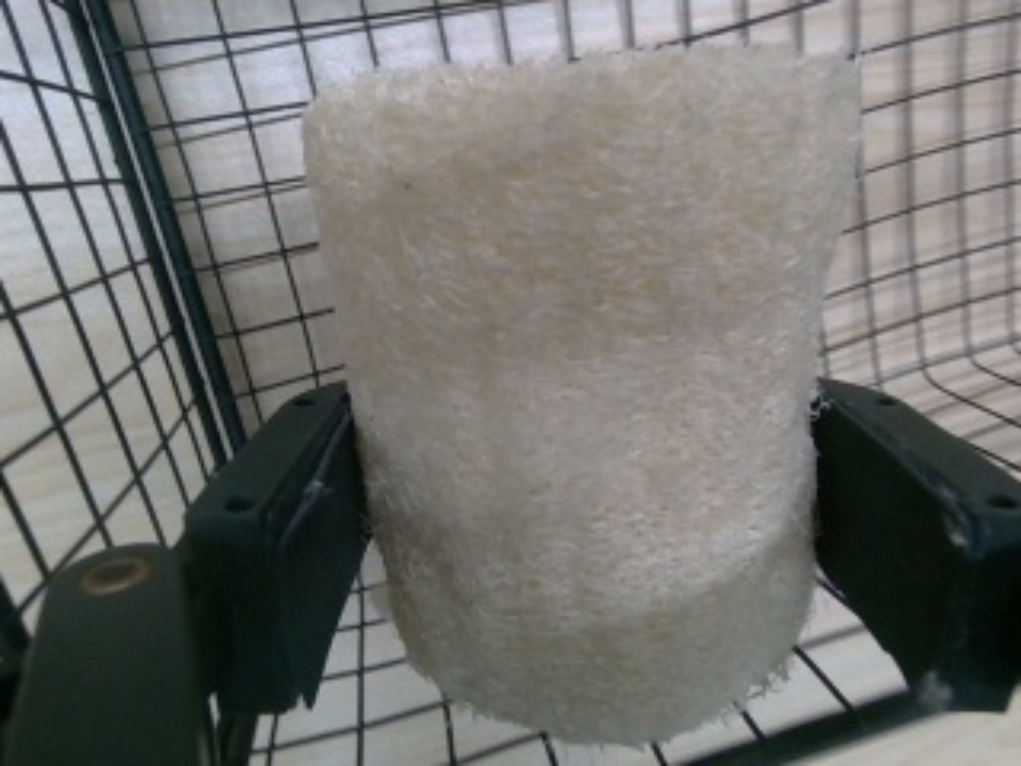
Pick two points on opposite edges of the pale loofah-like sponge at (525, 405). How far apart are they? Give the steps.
Real size ~ 5.1 cm
Opposite edges: (357, 417), (815, 386)
Apparent size = sqrt((815 - 357)**2 + (417 - 386)**2) = 459 px
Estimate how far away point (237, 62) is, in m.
0.13
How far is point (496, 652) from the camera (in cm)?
8.0
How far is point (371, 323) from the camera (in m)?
0.07
